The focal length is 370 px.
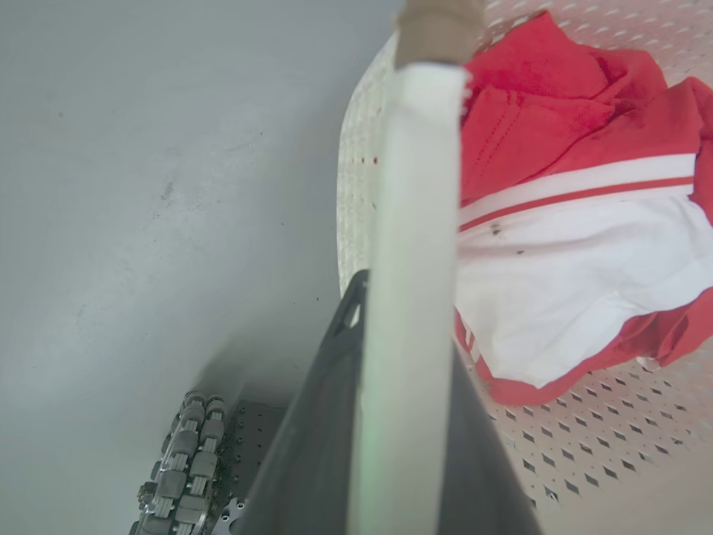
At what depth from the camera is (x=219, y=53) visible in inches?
13.10

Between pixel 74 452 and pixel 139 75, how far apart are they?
396 millimetres

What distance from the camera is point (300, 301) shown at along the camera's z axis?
415mm

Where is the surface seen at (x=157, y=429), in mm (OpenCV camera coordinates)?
(-218, 179, 427)

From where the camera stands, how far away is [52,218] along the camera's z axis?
349 mm

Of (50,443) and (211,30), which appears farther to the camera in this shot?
(50,443)

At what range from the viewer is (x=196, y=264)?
1.256 ft

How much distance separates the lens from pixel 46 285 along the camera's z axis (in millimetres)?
364

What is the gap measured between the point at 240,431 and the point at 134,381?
12.9 centimetres

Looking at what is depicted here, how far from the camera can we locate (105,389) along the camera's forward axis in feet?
1.323

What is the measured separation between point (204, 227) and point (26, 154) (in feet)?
0.511

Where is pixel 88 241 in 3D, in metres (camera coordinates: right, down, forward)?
(-0.248, -0.024, 0.359)

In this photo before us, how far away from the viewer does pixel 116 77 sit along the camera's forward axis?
1.072 feet

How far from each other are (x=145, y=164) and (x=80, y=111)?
0.065 metres

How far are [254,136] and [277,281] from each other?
0.148 meters

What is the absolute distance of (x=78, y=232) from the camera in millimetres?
356

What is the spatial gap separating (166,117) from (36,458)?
388 millimetres

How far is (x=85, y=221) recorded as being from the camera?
0.354m

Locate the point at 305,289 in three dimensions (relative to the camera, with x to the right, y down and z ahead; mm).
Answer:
(-55, 24, 412)

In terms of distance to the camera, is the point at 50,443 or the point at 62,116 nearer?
the point at 62,116

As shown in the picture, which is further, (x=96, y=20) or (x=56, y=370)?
(x=56, y=370)
